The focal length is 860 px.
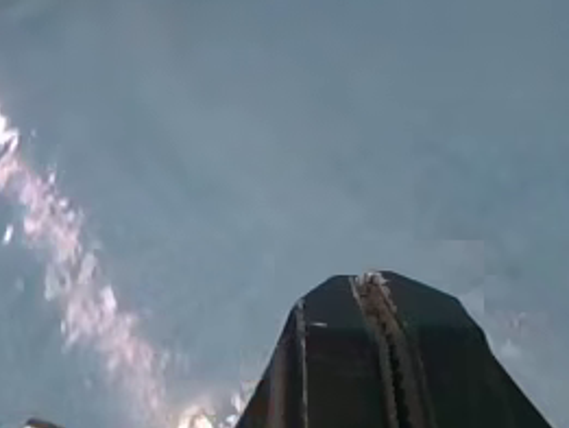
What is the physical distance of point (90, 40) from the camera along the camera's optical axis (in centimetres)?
48.0

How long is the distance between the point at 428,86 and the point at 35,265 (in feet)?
0.572

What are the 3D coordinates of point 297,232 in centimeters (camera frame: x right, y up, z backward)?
(0.4, -0.7, -31.0)

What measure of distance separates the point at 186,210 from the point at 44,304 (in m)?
0.064

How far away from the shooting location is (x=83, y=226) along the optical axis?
0.347 metres

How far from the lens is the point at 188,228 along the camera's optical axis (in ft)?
1.074

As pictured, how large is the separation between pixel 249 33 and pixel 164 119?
7.4cm

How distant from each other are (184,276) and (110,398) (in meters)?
0.054

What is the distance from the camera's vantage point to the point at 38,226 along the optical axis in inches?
14.01

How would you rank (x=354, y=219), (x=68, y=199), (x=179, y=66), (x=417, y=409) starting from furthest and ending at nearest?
(x=179, y=66) → (x=68, y=199) → (x=354, y=219) → (x=417, y=409)

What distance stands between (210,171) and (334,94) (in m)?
0.065

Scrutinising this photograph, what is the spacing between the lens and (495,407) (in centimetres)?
7.2

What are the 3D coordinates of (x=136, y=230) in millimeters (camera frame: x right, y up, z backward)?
(-58, -6, -335)

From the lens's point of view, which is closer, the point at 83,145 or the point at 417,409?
the point at 417,409

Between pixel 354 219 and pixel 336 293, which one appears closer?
pixel 336 293

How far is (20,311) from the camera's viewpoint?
31.7 cm

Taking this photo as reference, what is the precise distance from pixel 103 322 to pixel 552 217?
0.511 ft

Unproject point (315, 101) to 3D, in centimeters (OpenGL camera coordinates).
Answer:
(1.3, 4.8, -37.2)

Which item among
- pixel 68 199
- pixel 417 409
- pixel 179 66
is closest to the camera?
pixel 417 409

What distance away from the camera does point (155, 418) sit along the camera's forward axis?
0.260 meters

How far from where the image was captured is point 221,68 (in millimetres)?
417

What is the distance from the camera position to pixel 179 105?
400 millimetres

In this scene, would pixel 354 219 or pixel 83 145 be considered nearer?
pixel 354 219
